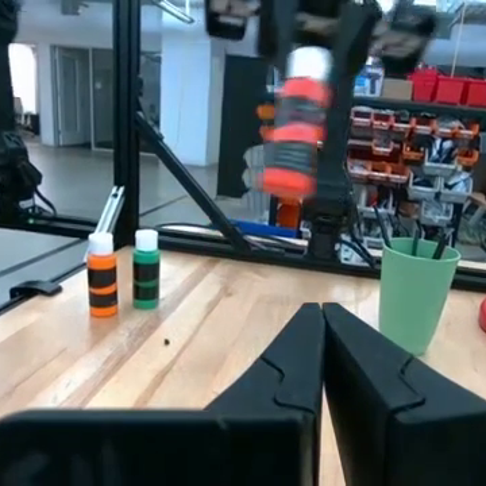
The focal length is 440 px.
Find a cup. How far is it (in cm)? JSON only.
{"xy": [416, 276], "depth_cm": 47.5}
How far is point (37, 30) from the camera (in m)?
4.753
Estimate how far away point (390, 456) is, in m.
0.058
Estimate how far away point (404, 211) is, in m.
2.301
